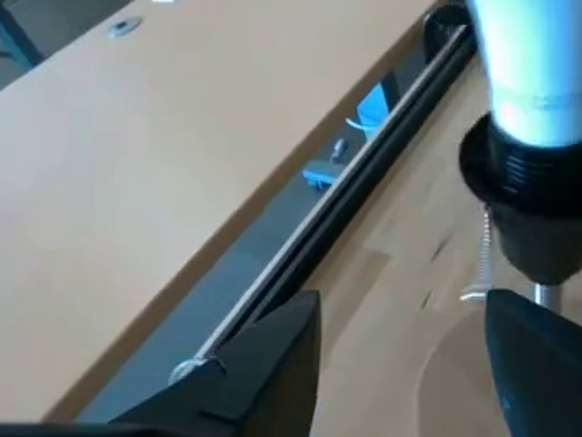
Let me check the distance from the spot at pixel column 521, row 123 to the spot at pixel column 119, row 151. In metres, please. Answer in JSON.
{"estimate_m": 0.640}
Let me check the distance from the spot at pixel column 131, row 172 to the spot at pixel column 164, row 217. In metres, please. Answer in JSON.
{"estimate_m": 0.122}
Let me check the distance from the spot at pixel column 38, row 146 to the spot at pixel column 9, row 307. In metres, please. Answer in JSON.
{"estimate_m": 0.322}
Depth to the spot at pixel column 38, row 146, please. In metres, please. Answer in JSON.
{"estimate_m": 0.819}
